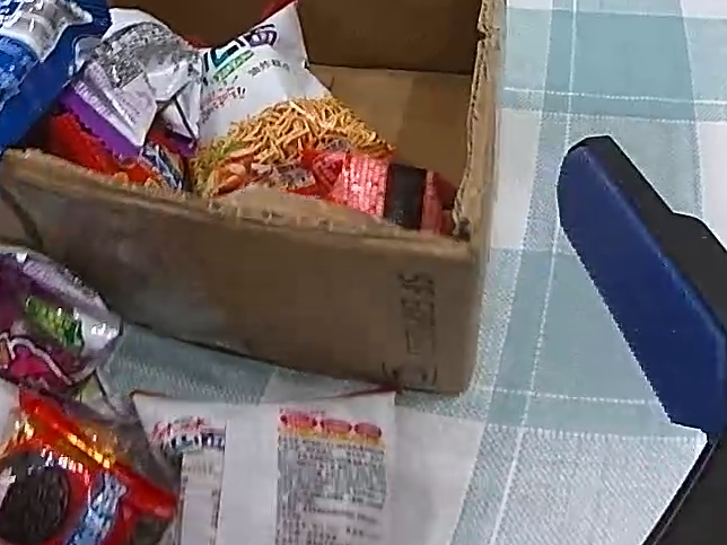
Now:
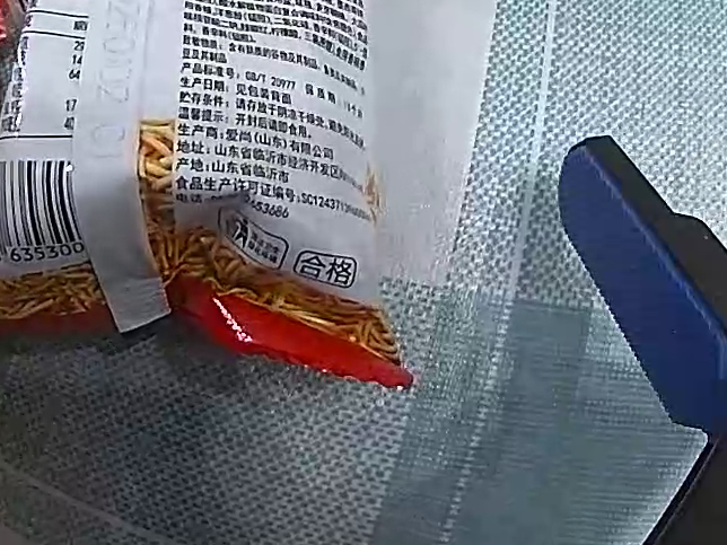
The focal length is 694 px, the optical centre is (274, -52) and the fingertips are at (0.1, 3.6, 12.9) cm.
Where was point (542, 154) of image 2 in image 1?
out of view
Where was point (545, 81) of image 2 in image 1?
[504, 502]
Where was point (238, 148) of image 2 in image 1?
out of view
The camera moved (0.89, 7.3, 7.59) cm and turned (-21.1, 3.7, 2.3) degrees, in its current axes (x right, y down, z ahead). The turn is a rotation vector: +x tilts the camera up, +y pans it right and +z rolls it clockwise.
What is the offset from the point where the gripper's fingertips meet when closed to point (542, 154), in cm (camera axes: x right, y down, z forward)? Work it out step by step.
Same point in image 1: out of view, so can't triangulate
Depth ≈ 12.5 cm
Right of the camera ≈ 5.3 cm
Down from the camera ≈ 4.0 cm
From the fingertips = (right, down, depth) - fingertips = (5.3, 4.0, 12.5) - (0.1, 3.6, 12.9) = (5.2, 0.4, -0.4) cm
Between the fingers? no
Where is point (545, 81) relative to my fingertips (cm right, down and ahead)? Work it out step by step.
Same point in image 1: (504, 502)
Lens distortion: too large to triangulate
Depth ≈ 13.4 cm
Right of the camera ≈ 5.6 cm
Down from the camera ≈ 2.8 cm
From the fingertips = (right, down, depth) - fingertips = (5.6, 2.8, 13.4) - (0.1, 3.6, 12.9) = (5.5, -0.8, 0.5) cm
Between the fingers? no
